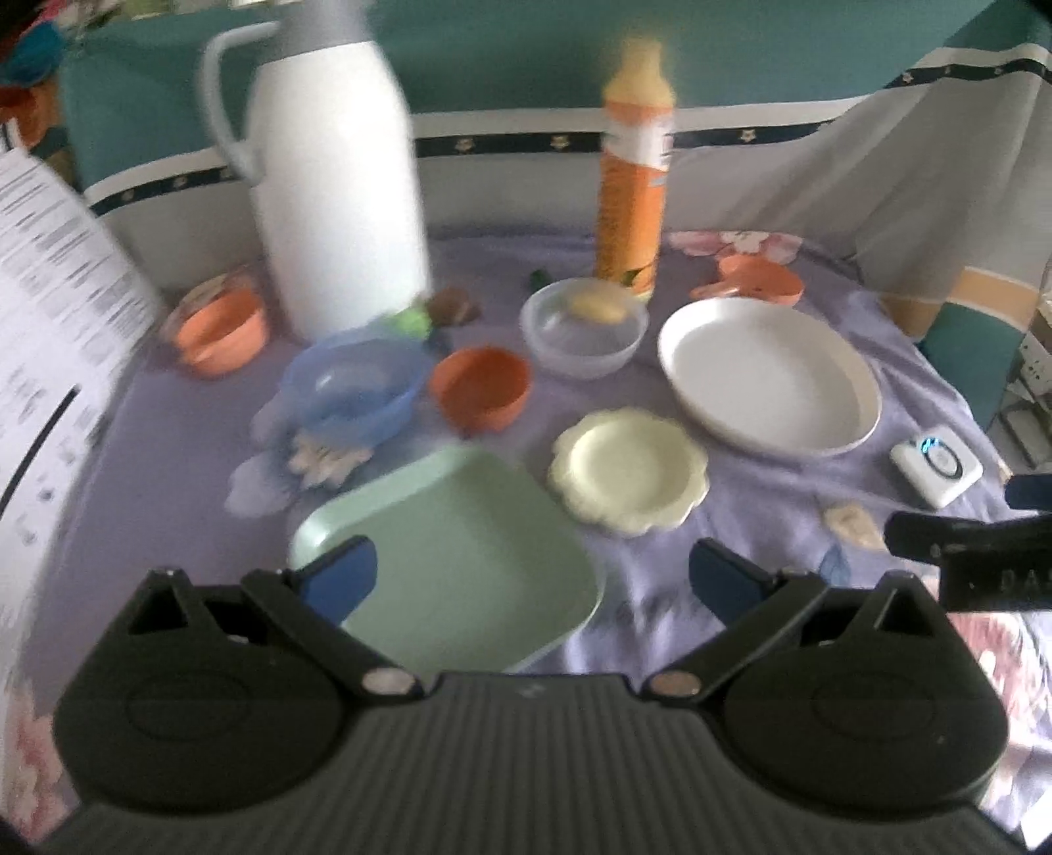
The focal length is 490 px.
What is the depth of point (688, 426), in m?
0.327
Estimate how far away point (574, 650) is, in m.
0.221
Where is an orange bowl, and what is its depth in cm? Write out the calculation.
Position in the image: (480, 387)
Edge pixels: (432, 396), (531, 383)
Size in pixels = √((531 - 432)² + (396 - 383)²) = 100 px
True size ≈ 6.5 cm
Distance from the camera = focal length · true size / size in pixels = 490 · 6.5 / 100 = 31.9 cm
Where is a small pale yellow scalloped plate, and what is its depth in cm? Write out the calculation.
Position in the image: (626, 470)
Edge pixels: (554, 446), (705, 496)
Size in pixels = √((705 - 554)² + (496 - 446)²) = 159 px
True size ≈ 10.1 cm
Distance from the camera = focal length · true size / size in pixels = 490 · 10.1 / 159 = 31.1 cm
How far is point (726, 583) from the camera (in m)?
0.112
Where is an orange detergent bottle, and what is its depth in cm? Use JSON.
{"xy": [637, 99], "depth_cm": 29.8}
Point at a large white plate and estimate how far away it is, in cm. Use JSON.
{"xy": [765, 375], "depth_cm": 36.2}
